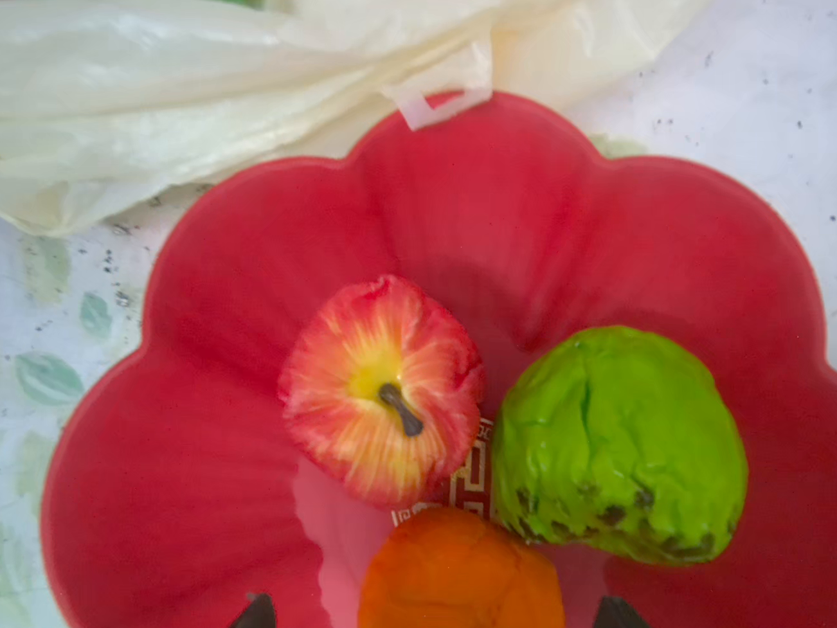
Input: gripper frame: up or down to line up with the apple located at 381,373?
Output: up
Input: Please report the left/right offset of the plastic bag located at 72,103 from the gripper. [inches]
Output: left: 4.3 in
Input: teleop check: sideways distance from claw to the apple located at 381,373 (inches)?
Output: left: 0.5 in
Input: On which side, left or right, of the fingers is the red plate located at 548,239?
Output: right
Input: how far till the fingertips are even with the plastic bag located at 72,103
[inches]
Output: 3.7 in
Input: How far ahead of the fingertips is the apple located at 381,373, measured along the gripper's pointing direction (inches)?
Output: 1.8 in
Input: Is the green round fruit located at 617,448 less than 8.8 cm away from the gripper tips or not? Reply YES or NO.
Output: YES
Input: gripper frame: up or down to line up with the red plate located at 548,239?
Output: up
